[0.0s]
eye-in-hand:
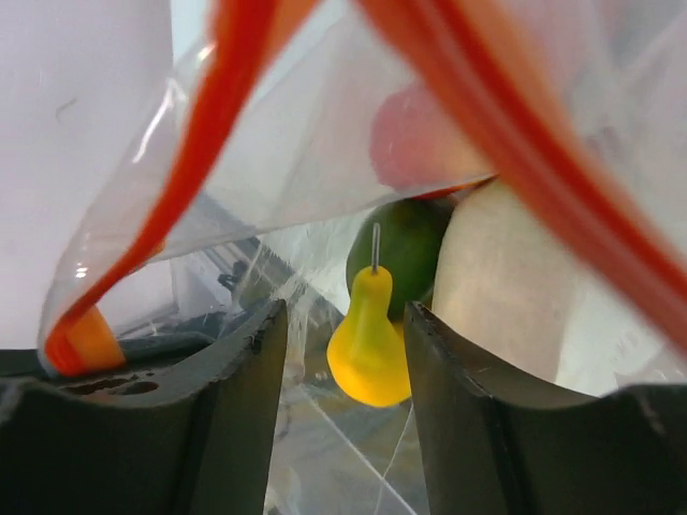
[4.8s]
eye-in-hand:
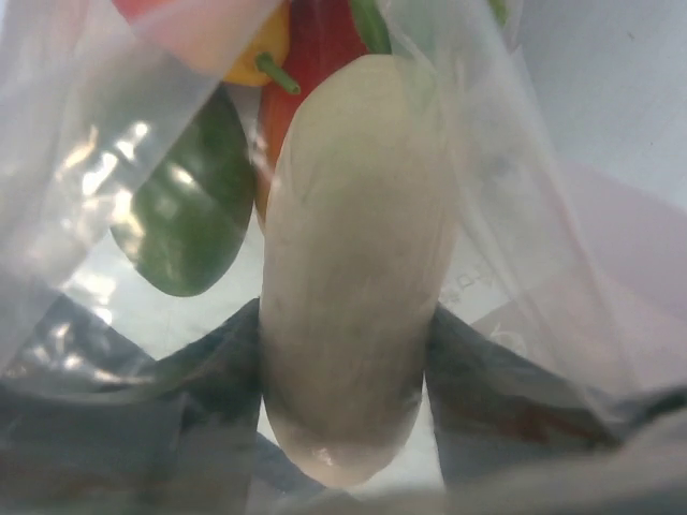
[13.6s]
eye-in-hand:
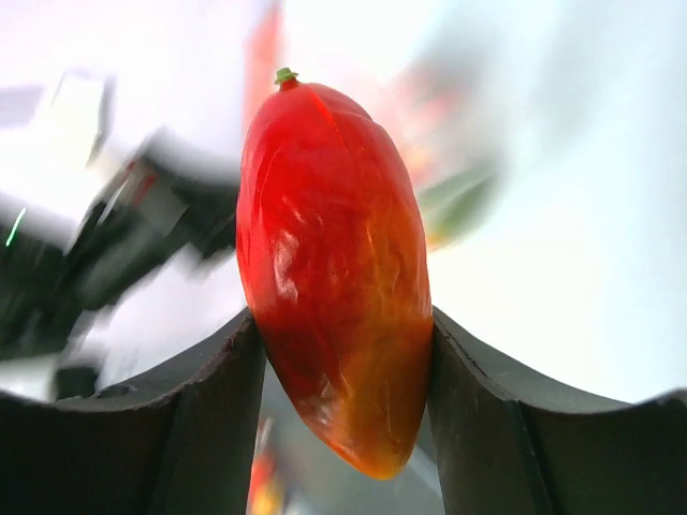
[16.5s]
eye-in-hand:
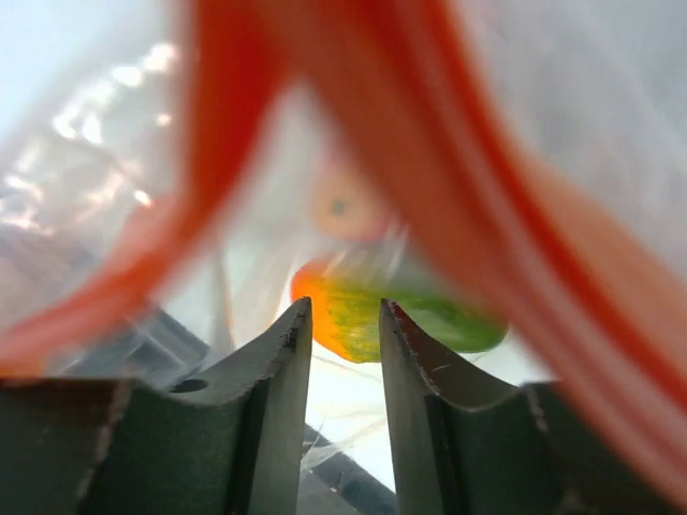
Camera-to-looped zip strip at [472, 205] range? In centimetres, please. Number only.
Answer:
22.3
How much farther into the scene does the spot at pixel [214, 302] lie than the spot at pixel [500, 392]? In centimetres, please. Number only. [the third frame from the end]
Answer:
19.3
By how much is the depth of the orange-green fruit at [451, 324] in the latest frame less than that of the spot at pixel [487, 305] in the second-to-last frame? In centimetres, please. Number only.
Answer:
24.2
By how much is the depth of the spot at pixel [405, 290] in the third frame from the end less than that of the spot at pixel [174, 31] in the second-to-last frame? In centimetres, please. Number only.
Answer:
57.9
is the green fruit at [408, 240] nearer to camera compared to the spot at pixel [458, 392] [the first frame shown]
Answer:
nope
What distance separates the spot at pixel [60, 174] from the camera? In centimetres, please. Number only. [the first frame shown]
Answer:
53.1
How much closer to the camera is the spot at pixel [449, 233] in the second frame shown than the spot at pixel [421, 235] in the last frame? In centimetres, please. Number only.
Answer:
14.6
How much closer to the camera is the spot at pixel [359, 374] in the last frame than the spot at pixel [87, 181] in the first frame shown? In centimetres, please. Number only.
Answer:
26.1
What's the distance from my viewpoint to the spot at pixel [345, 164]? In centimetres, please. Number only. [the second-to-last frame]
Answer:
11.0
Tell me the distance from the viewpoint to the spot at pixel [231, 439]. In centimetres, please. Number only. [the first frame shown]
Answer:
7.9
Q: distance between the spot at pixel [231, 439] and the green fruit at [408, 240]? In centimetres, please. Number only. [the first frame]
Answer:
16.3
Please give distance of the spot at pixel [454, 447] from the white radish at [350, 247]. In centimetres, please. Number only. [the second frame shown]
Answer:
4.6
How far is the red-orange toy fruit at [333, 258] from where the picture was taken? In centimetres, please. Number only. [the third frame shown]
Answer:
10.8
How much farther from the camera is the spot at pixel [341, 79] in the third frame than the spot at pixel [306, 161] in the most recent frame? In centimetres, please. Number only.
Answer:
35.7
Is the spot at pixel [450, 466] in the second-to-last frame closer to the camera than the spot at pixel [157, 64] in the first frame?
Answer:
yep
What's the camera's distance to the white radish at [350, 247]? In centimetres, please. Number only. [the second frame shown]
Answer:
8.9
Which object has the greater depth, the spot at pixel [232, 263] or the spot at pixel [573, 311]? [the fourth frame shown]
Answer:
spot at pixel [232, 263]
